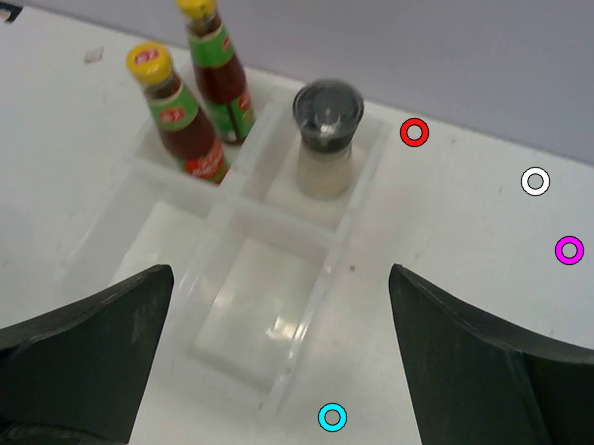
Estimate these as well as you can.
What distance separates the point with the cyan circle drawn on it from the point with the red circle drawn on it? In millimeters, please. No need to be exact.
About 344 millimeters, straight-line.
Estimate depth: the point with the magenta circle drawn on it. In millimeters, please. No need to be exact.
Maybe 419 millimeters.
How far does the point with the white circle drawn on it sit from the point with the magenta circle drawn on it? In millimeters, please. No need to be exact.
The distance is about 88 millimeters.
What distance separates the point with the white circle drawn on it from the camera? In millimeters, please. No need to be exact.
I'd say 448 millimeters.
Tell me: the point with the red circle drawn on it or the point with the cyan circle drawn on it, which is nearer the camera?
The nearer one is the point with the cyan circle drawn on it.
